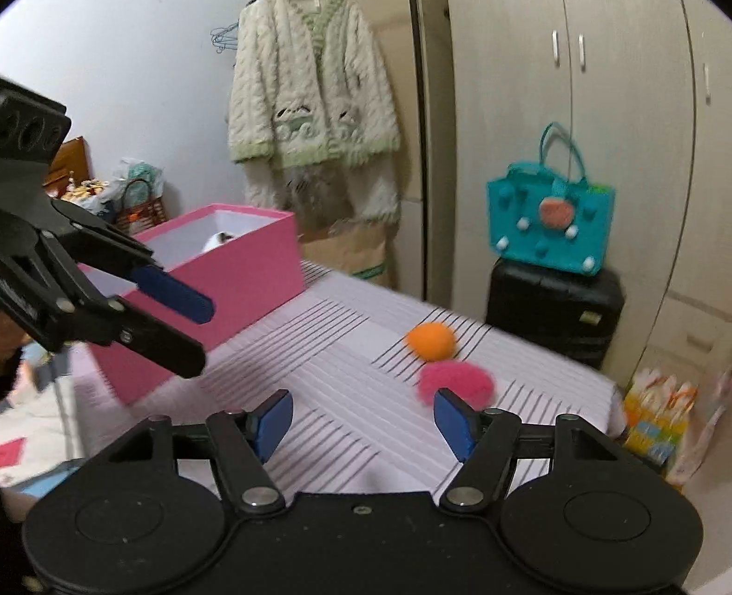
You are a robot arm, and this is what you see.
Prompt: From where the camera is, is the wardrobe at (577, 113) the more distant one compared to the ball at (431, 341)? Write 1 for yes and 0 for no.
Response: 1

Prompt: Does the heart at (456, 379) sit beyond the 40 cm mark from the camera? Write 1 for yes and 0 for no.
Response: 0

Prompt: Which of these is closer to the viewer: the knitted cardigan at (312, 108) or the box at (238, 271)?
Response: The box.

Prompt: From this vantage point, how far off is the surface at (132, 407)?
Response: 28.1 cm.

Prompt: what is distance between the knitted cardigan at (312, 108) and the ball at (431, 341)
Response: 91.0 cm.

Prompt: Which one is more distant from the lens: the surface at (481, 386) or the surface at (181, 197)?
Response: The surface at (181, 197).

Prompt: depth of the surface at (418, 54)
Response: 68.9 cm.

